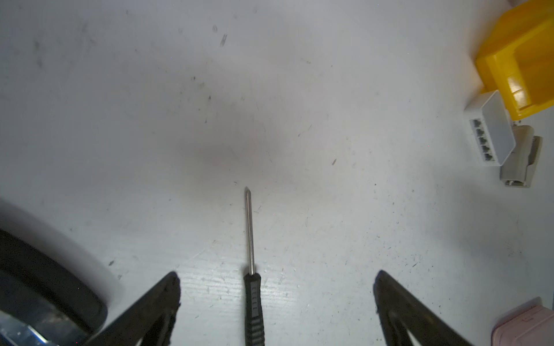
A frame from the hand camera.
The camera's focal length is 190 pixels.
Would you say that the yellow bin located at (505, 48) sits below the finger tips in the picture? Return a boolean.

False

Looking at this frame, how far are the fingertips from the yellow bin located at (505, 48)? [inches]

17.4 inches

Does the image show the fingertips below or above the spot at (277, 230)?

Below

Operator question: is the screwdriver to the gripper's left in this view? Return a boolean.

True

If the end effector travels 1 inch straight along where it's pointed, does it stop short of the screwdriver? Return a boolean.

True

